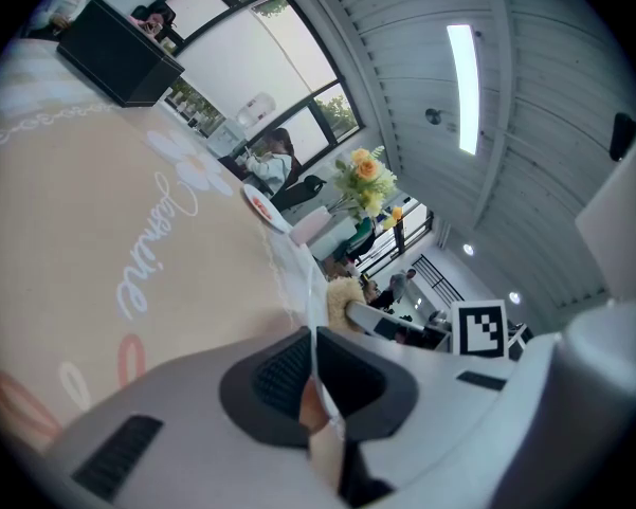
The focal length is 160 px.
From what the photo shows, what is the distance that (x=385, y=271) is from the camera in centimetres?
453.2

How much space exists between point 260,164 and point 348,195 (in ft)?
3.26

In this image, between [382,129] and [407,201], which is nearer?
[382,129]

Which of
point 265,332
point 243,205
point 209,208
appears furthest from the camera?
point 243,205

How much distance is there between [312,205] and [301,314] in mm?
2340

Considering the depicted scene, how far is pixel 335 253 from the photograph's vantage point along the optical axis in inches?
122.87

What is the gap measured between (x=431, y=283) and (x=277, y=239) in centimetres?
501.5

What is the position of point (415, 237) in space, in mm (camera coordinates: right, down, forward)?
(2911, -488, 4353)

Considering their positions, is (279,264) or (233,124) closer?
(279,264)

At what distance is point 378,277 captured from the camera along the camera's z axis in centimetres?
454.1

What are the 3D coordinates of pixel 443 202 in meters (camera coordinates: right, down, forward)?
(2.348, -0.943, 2.452)

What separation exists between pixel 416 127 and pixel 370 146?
90.3cm

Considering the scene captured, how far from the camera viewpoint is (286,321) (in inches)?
7.09

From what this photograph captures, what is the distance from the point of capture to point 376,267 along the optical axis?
4.43 metres

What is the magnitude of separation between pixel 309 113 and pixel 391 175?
8.583 ft

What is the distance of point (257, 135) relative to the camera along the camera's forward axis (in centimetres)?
192.2

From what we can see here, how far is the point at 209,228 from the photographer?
0.522ft

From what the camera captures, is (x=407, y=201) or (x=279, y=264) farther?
(x=407, y=201)

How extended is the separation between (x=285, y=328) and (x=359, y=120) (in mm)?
3353

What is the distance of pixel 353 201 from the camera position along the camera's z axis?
37.2cm

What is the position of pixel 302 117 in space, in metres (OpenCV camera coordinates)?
(-0.235, -2.101, 1.984)

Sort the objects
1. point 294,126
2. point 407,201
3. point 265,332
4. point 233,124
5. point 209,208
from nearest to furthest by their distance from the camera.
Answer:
point 265,332 → point 209,208 → point 233,124 → point 294,126 → point 407,201

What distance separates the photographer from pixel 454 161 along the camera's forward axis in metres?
1.68
